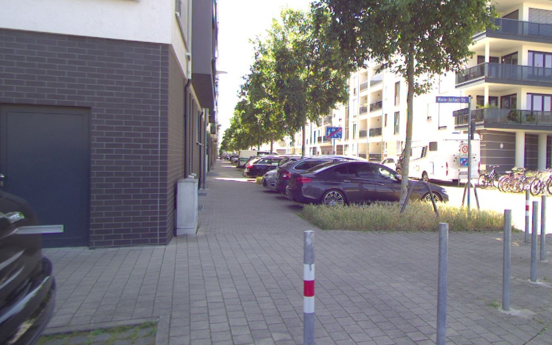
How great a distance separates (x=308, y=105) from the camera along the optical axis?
24.2 metres

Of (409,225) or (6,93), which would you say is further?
(409,225)

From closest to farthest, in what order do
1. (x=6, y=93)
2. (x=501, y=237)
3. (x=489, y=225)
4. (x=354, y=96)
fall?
(x=6, y=93) < (x=501, y=237) < (x=489, y=225) < (x=354, y=96)

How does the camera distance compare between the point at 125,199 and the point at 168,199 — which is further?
the point at 168,199

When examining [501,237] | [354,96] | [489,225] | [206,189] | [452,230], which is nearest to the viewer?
[501,237]

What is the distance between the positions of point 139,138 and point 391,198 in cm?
643

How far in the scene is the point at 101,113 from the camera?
20.4 feet

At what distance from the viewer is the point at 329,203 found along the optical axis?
10100mm

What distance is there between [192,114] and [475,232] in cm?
935

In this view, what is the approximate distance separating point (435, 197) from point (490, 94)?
915 inches

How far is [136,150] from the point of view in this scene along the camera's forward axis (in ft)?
20.8

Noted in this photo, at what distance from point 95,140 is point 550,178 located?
58.4 ft

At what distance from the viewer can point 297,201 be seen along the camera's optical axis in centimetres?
1175

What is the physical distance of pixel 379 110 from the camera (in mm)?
43640

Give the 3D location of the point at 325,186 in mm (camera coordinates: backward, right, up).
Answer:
(-10754, 1349, -365)

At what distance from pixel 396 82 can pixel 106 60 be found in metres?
37.7

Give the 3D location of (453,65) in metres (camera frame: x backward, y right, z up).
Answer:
(-9.51, 4.41, 2.55)

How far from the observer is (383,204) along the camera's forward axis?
30.7 feet

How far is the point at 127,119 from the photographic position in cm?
634

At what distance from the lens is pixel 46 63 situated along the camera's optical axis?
6068 millimetres

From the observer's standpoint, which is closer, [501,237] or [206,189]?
[501,237]

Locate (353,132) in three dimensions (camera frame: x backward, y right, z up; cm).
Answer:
(-5247, 1035, 506)

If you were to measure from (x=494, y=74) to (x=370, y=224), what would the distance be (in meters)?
25.8
